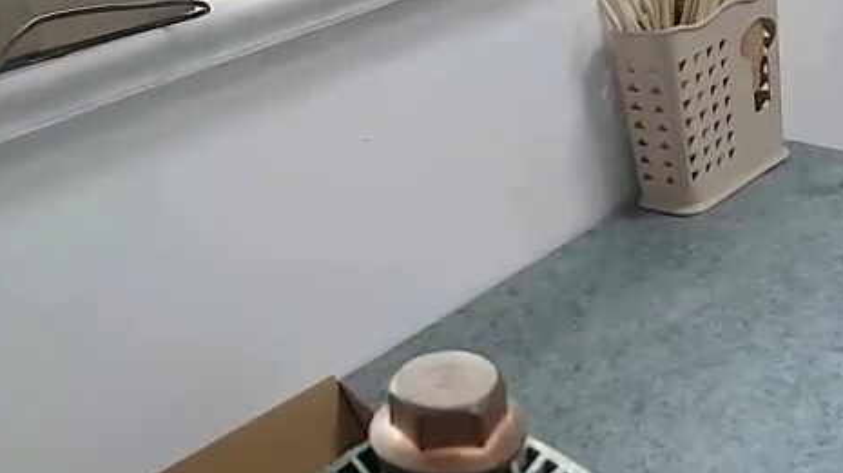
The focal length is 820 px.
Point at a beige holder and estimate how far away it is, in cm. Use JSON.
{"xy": [698, 82], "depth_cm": 65.2}
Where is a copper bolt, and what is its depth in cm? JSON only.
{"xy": [448, 426], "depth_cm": 11.6}
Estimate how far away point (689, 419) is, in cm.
48.2
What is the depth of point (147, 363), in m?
0.52
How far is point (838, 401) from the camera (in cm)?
46.7
